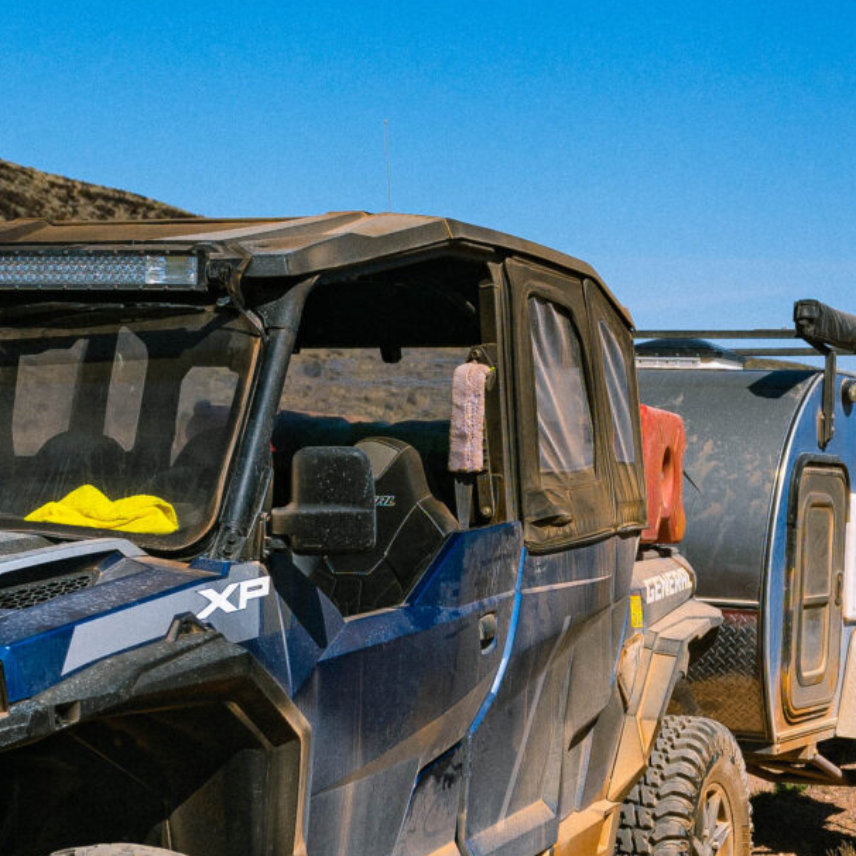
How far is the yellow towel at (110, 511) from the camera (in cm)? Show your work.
Edges: (29, 512), (177, 529)
Physical span ≈ 37.3 cm
Span in pixels = √((177 - 29)² + (529 - 512)²) = 149 px
Focal length ≈ 1800 px
Distance = focal length · physical span / span in pixels = 1800 · 37.3 / 149 = 450.6 cm
